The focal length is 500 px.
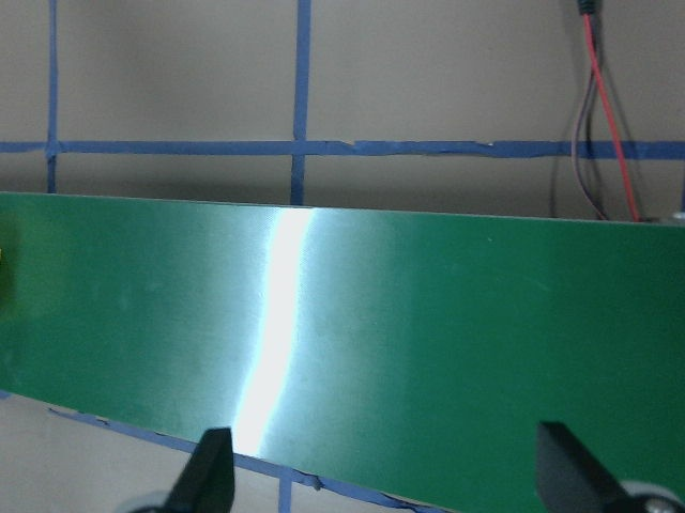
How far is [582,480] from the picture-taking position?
11.6cm

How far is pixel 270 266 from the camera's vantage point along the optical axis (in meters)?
0.284

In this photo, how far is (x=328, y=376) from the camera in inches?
10.75

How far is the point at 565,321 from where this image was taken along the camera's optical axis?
22.5cm

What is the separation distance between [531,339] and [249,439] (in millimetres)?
172

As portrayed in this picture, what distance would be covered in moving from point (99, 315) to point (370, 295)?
7.88 inches

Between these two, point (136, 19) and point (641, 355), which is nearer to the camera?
point (641, 355)

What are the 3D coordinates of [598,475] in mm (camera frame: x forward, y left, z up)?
(115, -59, -51)

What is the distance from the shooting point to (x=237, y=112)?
1.220ft

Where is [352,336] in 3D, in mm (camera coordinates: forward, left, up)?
(266, -3, -43)

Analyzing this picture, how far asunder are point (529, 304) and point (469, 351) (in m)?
0.037

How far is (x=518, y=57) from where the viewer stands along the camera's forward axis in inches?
11.51

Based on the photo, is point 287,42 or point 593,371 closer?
point 593,371

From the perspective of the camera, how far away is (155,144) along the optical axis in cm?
40.4

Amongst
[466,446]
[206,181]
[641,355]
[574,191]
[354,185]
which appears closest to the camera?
[641,355]

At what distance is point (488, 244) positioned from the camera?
0.236 meters

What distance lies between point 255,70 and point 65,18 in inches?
8.27

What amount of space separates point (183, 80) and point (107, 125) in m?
0.088

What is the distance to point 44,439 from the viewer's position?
1.577 ft

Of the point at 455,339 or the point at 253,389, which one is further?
the point at 253,389

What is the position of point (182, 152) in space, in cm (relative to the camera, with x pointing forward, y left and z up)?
(39.4, 13.1, 8.3)

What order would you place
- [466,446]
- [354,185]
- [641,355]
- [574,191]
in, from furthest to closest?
1. [354,185]
2. [574,191]
3. [466,446]
4. [641,355]

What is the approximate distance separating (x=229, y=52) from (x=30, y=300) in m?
0.238
